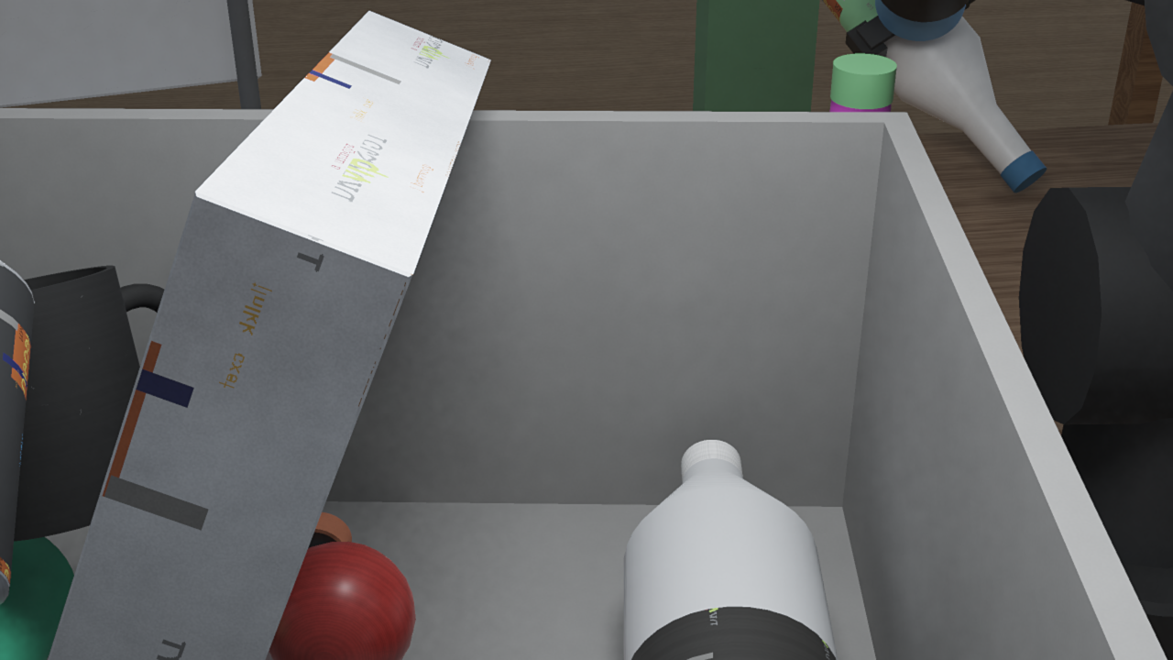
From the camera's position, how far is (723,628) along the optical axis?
0.538 meters

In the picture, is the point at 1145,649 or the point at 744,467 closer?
the point at 1145,649

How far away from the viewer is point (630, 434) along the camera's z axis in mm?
726

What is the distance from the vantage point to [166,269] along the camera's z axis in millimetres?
684

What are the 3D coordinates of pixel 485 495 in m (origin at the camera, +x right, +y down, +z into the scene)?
(-0.054, 0.088, 0.748)

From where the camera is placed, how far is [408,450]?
2.410ft

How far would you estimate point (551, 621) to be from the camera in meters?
0.670

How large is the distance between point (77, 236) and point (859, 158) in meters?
0.372

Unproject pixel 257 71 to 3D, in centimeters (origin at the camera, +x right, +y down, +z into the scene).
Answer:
(-46.0, -36.3, 197.4)

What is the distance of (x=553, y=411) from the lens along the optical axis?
0.720m

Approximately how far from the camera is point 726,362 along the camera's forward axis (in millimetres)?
703

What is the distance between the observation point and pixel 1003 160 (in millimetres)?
1077

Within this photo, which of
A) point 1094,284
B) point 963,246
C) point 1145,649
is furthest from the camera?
point 1094,284

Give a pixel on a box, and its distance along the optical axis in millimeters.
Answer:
(268, 353), 370 millimeters

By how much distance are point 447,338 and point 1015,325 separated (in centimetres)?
41.1

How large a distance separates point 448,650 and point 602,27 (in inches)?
138.96

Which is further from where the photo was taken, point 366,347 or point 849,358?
point 849,358

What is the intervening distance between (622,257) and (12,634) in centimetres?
31.2
